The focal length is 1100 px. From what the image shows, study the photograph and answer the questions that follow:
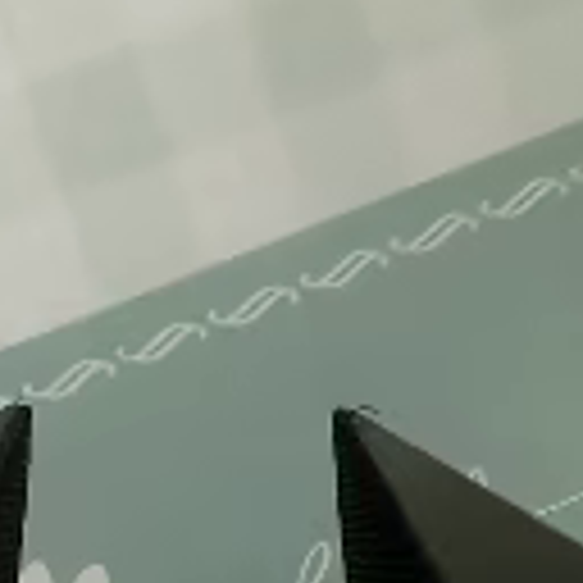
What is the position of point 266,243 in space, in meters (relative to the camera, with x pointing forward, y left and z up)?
(0.385, 0.009, 0.017)

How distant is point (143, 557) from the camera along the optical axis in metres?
0.397

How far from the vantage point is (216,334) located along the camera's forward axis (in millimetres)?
388

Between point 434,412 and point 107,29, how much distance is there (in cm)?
18.2

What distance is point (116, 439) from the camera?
0.387 metres

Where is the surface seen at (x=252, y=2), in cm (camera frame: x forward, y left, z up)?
(36.5, 1.3, 9.7)

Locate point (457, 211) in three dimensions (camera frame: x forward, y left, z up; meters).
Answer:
(0.398, -0.059, 0.029)

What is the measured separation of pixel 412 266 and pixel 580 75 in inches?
3.54

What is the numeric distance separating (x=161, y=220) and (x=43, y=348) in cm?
6.1

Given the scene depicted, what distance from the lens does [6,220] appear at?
36.3cm

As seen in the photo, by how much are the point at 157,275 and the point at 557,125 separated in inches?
6.02

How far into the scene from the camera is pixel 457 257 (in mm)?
402

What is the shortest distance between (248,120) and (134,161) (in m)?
0.041

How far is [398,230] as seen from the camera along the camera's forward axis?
0.395 m

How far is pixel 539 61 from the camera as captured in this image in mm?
393

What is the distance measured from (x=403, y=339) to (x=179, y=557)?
4.50 inches

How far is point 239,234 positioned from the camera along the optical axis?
1.254 ft

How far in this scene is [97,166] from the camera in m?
0.366
